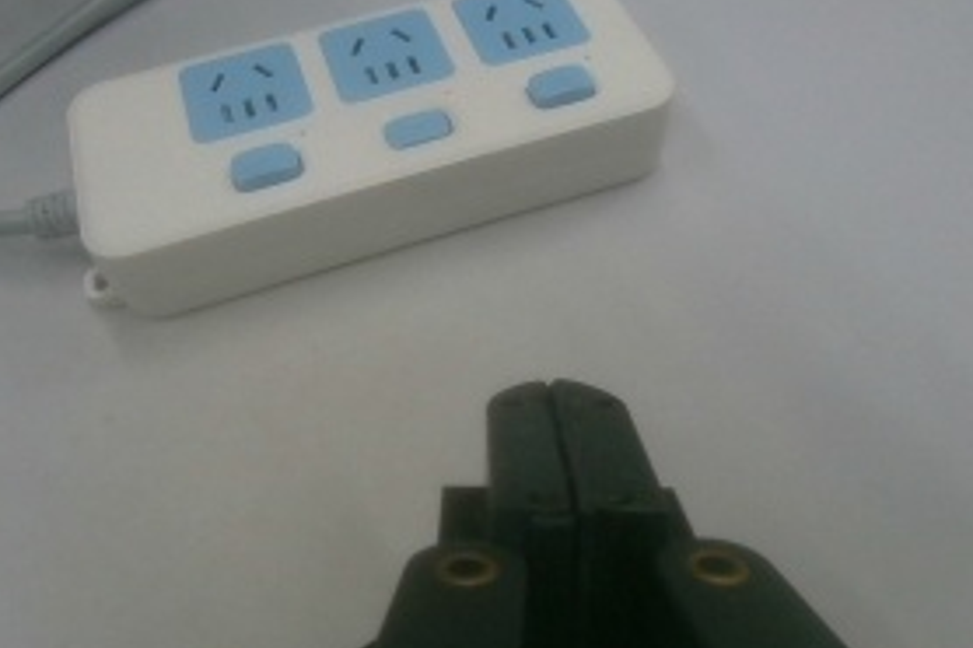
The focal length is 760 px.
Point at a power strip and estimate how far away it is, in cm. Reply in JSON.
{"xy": [299, 152], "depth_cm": 20.6}
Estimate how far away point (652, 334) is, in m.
0.21
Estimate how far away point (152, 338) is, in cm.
21.3
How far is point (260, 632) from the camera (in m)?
0.17
